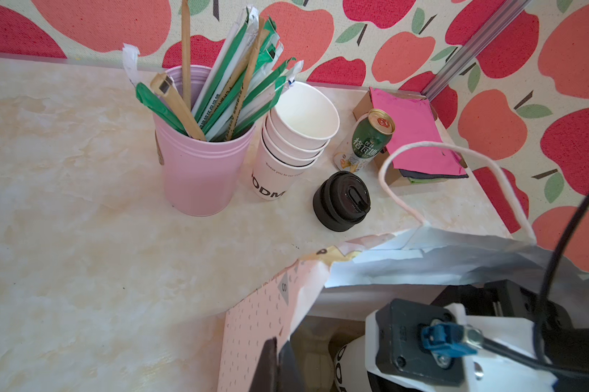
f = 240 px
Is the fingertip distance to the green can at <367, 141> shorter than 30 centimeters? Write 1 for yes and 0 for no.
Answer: 0
